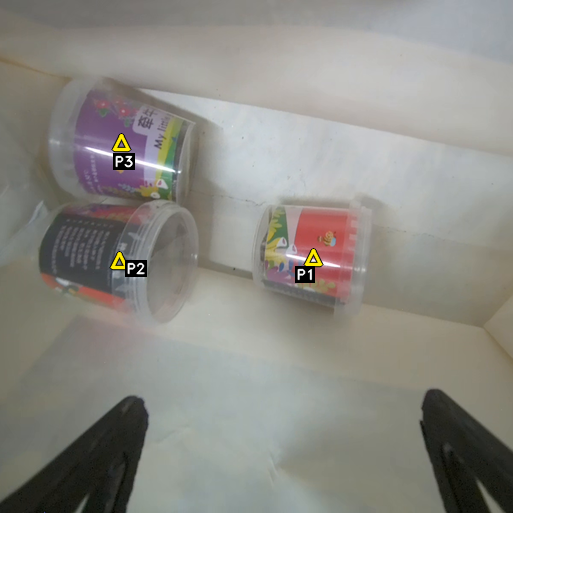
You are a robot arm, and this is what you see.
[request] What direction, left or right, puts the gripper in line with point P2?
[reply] left
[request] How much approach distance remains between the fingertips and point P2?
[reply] 75mm
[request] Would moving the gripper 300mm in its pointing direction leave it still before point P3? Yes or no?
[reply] no
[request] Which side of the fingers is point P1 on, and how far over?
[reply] 16mm to the right
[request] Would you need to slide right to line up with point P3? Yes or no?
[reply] no
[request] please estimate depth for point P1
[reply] 183mm
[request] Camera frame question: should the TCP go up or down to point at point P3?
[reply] up
